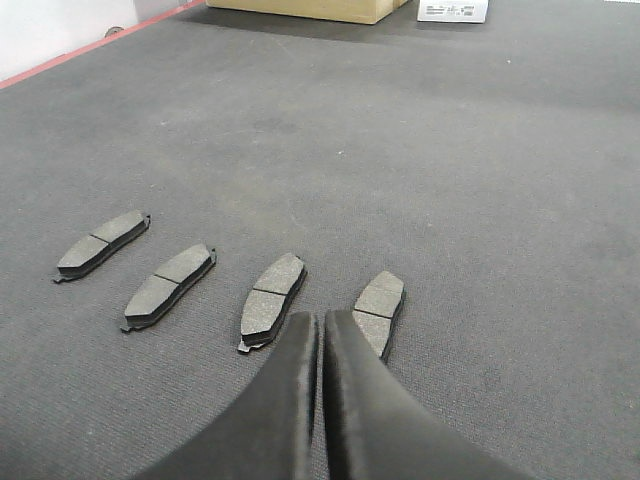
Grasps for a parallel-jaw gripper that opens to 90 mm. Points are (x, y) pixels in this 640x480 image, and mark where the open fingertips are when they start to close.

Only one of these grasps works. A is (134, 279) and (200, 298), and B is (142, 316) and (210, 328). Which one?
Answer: A

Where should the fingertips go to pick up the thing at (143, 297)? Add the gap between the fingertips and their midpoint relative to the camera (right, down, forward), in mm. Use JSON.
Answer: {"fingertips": [[142, 270], [198, 303]], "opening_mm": 78, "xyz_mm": [-138, 58, 459]}

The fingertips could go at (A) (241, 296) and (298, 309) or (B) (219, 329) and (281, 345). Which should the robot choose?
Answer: A

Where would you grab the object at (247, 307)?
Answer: [[243, 292], [301, 305]]

